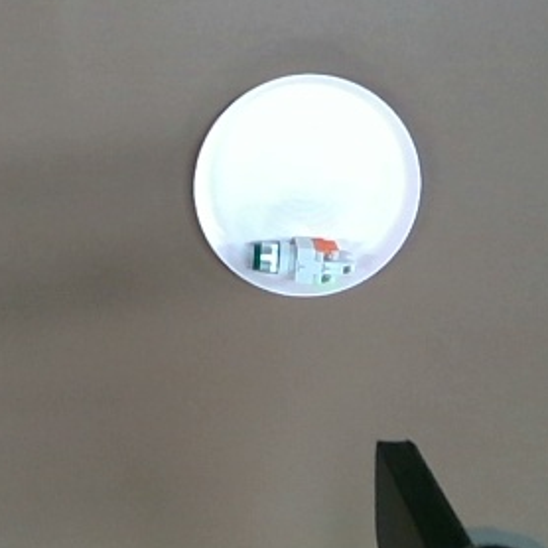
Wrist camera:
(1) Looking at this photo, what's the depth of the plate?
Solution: It's 63.5 centimetres away.
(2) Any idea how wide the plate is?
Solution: Best guess: 18.8 centimetres.
